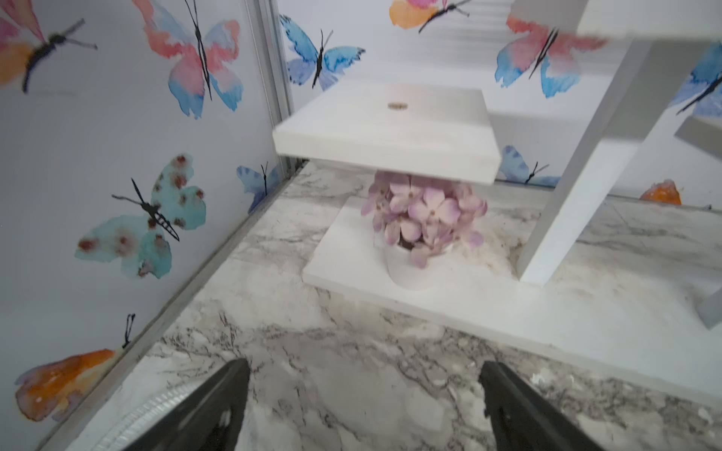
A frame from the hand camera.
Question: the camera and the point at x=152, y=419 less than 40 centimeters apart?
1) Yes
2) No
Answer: 1)

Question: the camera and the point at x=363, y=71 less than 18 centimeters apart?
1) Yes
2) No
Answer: 2)

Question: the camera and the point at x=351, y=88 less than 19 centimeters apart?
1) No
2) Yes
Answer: 1)

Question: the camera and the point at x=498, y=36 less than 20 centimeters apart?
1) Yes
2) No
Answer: 2)

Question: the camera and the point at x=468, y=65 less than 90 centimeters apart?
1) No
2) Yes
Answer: 2)

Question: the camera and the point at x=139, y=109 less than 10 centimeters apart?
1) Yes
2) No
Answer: 2)

